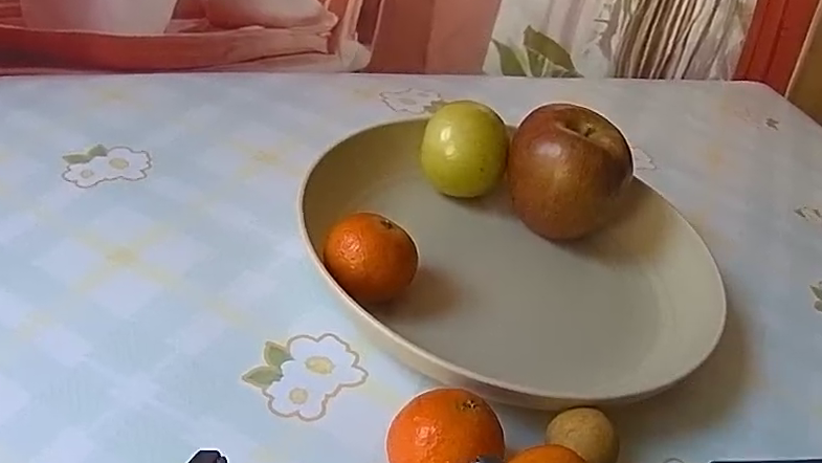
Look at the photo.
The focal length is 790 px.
A gripper closing on the green apple at x=466, y=140 needs an opening of about 0.041 metres.
Measured from the camera, the green apple at x=466, y=140 is 0.367 metres away.
Between the beige plate and the tangerine at x=443, y=428, the one lying at greater depth is the beige plate.
